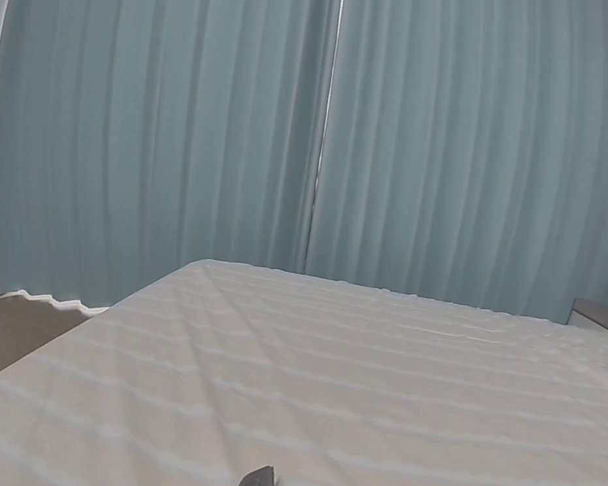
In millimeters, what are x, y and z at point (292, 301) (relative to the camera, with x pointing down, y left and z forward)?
(140, 27, 801)

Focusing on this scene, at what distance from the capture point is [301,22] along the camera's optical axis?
47.47 inches

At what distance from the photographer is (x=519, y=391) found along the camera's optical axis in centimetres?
50.4

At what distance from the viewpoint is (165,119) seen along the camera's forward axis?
1.299 meters

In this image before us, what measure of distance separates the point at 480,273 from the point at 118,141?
1617 mm

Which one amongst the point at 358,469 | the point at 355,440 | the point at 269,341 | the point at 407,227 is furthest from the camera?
the point at 407,227

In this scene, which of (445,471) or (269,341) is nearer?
(445,471)

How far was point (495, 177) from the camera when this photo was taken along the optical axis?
125.5 centimetres

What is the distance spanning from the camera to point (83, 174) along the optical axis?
136.1 centimetres

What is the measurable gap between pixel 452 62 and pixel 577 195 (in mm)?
755

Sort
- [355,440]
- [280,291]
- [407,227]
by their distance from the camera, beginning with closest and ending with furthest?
1. [355,440]
2. [280,291]
3. [407,227]

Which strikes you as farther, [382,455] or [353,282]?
[353,282]

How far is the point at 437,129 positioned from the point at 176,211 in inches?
42.59

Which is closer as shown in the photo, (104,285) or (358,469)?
(358,469)

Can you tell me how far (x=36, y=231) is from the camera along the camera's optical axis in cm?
141.9

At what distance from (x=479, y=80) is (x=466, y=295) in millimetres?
855

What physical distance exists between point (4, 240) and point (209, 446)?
1905mm

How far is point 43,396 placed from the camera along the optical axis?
0.306 meters

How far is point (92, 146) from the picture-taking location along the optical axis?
4.386ft

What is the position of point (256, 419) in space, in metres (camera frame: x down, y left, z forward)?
(0.202, 0.054, 0.350)

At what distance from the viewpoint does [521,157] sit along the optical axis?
1232mm

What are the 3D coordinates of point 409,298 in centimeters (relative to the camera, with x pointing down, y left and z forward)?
(16.4, -32.3, 99.7)

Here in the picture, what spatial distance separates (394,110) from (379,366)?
1023 millimetres
